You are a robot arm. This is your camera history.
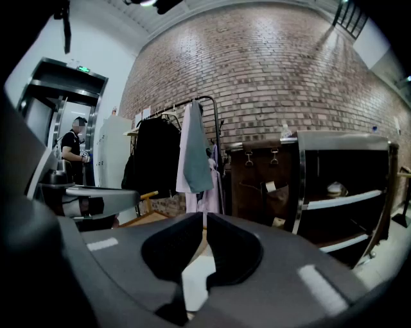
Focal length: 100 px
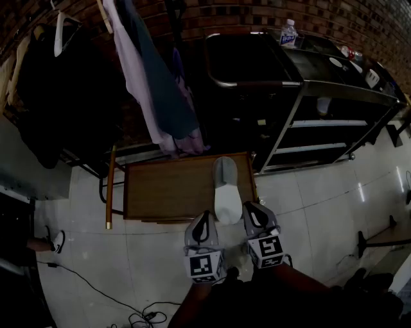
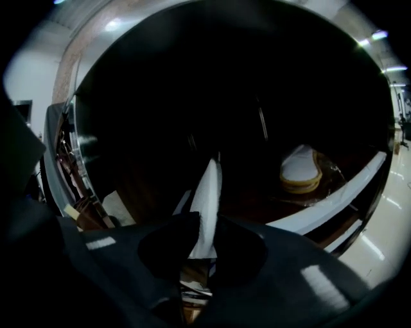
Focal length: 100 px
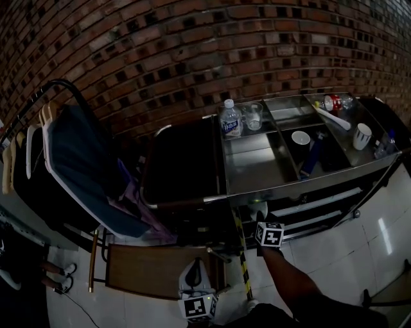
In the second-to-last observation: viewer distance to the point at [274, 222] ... 4 in
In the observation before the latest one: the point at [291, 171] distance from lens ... 6 in
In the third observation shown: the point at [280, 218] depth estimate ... 4 in
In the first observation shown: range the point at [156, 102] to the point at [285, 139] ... 63 in
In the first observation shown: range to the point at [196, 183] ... 17 in
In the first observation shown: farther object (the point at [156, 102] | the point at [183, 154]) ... the point at [156, 102]
